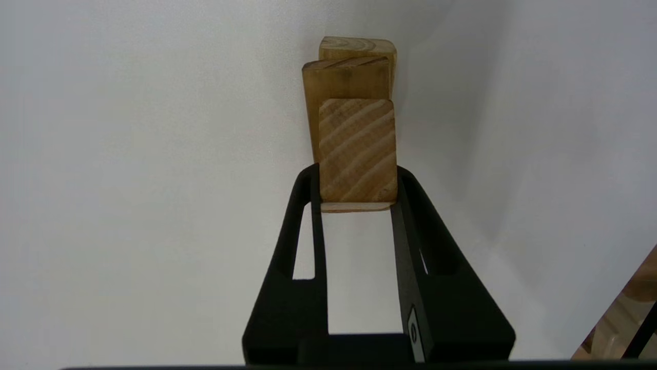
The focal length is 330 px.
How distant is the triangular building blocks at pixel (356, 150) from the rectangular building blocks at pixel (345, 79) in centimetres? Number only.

2.3

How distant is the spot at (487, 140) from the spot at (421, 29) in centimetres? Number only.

6.4

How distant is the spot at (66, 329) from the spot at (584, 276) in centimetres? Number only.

40.5

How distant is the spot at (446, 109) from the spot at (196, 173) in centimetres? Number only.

13.8

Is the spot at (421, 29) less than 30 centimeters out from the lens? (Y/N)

Y.

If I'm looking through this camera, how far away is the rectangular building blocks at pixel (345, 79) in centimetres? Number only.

10.6

